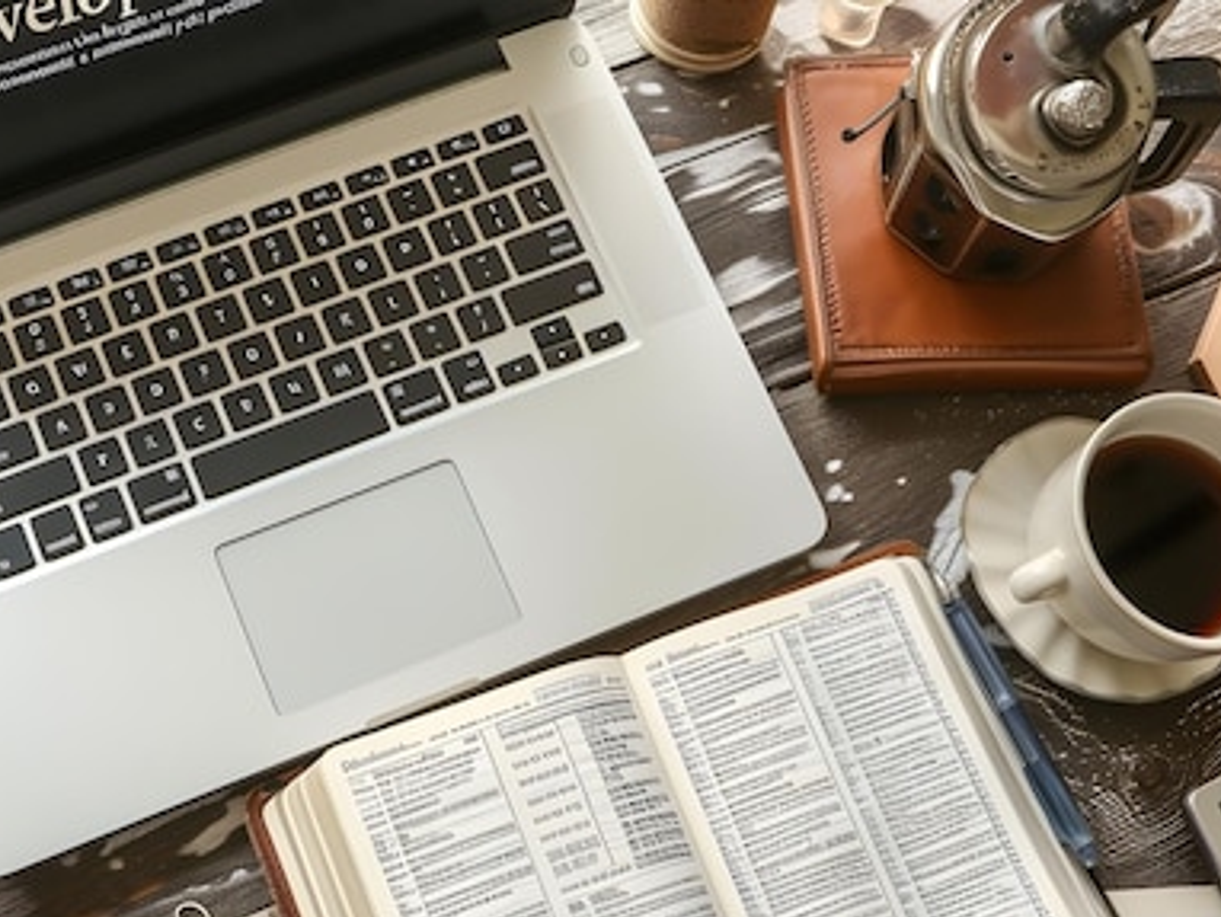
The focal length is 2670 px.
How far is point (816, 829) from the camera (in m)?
1.016
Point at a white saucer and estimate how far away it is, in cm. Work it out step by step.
Position in the image: (1040, 621)
Opposite edges: (989, 461), (1120, 698)
Apparent span = sqrt((1120 - 989)^2 + (698 - 461)^2) = 271 px
Physical span ≈ 10.8 cm
Distance from the camera = focal length * physical span / apparent span = 2670 * 10.8 / 271 = 106.4 cm
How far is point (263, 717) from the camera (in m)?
1.028
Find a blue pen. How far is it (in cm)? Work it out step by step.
Position in the image: (1021, 733)
Opposite edges: (941, 583), (1091, 867)
Apparent span = sqrt((1091 - 941)^2 + (867 - 583)^2) = 321 px
Physical span ≈ 12.3 cm
Distance from the camera = focal length * physical span / apparent span = 2670 * 12.3 / 321 = 102.3 cm
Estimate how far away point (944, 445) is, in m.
1.103
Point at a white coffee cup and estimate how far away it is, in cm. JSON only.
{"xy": [1171, 531], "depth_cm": 103.4}
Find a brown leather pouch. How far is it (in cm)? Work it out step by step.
Position in the image: (915, 298)
Opposite edges: (778, 142), (1126, 385)
Apparent span = sqrt((1126 - 778)^2 + (385 - 142)^2) = 424 px
Physical span ≈ 17.5 cm
Distance from the camera = focal length * physical span / apparent span = 2670 * 17.5 / 424 = 110.2 cm
